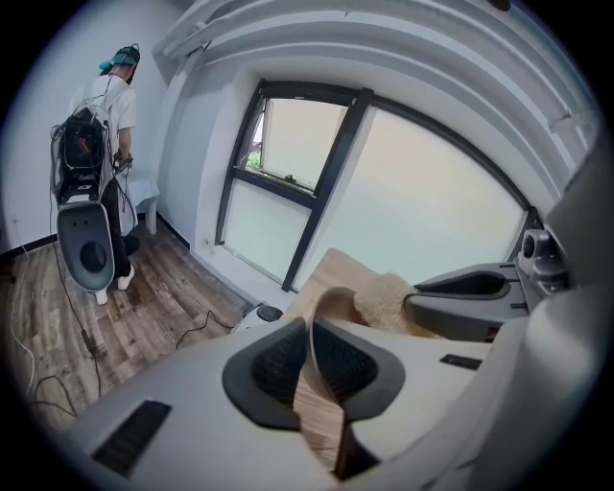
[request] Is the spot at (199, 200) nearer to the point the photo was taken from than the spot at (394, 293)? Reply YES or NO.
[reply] NO
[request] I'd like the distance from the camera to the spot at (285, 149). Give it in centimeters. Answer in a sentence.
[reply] I'd estimate 118.4 centimeters.
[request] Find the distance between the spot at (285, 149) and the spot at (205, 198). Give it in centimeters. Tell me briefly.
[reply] Looks like 83.1 centimeters.
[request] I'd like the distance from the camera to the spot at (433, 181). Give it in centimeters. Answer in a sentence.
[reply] It's about 74.1 centimeters away.
